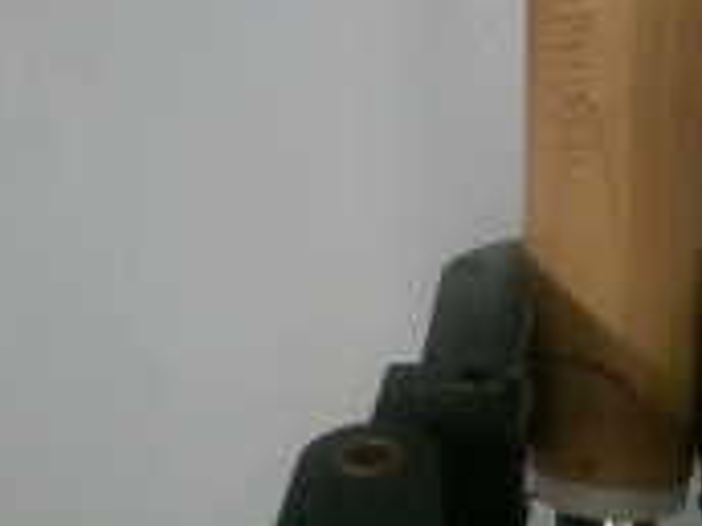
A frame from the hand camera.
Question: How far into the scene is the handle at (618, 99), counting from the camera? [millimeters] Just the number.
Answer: 91

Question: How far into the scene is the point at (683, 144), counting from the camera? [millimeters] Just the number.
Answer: 91

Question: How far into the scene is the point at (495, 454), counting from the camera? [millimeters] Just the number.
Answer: 76

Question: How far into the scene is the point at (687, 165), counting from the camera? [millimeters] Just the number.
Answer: 91

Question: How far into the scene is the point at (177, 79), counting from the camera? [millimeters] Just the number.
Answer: 227

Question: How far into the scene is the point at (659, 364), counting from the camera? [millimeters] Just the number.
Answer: 91

